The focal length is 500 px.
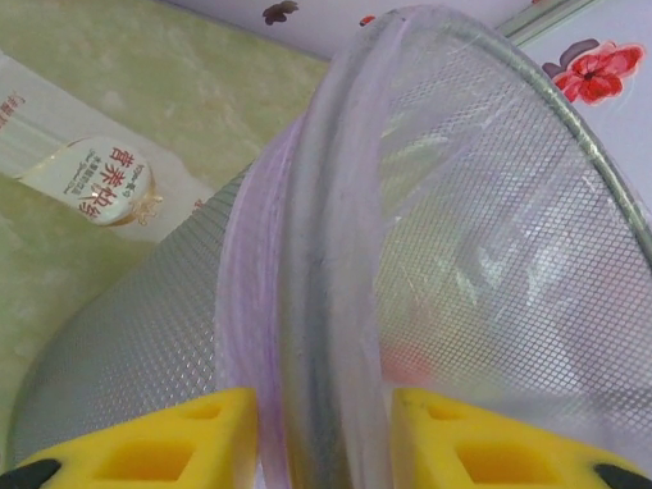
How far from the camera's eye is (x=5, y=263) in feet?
0.990

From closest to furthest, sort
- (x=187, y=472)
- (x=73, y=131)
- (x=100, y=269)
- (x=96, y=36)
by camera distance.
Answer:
(x=187, y=472), (x=73, y=131), (x=100, y=269), (x=96, y=36)

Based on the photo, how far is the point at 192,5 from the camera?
0.496 m

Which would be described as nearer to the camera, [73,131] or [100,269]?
[73,131]

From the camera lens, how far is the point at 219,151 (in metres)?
0.449

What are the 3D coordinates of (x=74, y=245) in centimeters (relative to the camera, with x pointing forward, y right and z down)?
(33.4, -16.9, 0.0)

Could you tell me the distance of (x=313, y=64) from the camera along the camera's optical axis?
0.593 meters

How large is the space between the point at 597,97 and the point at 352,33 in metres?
0.320

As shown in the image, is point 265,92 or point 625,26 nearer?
point 265,92

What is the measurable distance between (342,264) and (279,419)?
3.1cm

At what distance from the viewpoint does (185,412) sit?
0.268 ft

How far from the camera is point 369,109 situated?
0.108 m

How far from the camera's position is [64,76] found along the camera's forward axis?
1.198ft

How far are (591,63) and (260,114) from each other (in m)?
0.437

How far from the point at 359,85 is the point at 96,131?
23.9cm

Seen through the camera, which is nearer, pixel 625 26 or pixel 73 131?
pixel 73 131

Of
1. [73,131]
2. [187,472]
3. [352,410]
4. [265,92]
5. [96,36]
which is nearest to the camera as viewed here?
[187,472]

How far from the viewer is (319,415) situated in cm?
8.4

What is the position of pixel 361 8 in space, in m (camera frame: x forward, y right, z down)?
(0.571, 0.041, -0.274)

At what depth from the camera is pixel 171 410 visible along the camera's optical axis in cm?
8.2

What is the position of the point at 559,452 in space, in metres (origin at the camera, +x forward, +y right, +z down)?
(0.070, 0.032, 0.028)

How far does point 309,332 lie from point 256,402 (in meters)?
0.020

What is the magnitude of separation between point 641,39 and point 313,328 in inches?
27.10
